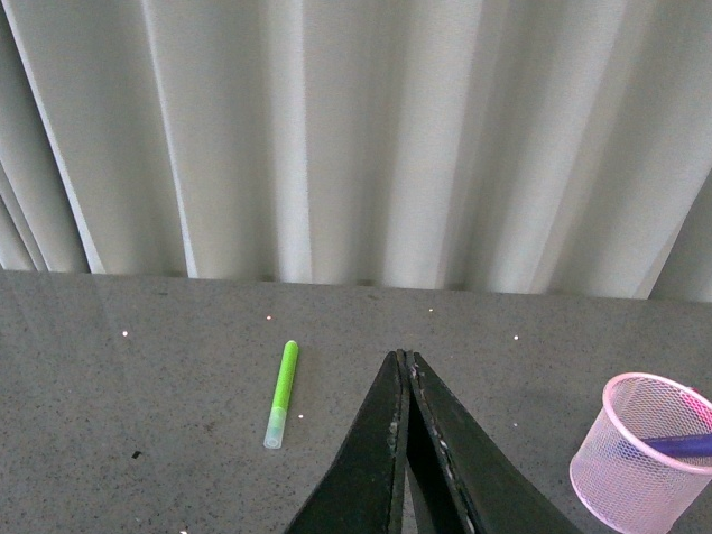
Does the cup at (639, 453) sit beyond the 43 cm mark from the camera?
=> No.
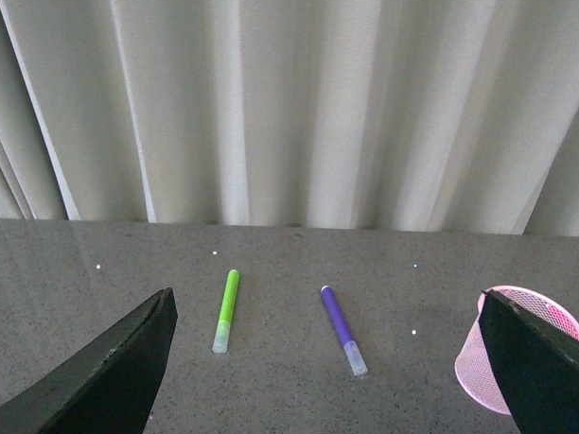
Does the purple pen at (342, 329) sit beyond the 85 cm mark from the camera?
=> No.
